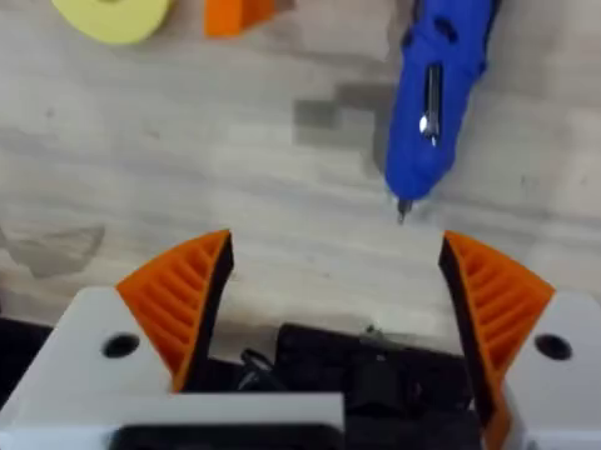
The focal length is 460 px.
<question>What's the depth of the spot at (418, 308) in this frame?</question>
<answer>42.6 cm</answer>
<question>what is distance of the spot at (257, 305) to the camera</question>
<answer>45.3 cm</answer>
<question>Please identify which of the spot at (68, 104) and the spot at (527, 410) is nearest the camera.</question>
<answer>the spot at (527, 410)</answer>
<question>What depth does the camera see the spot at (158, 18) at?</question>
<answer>31.2 cm</answer>
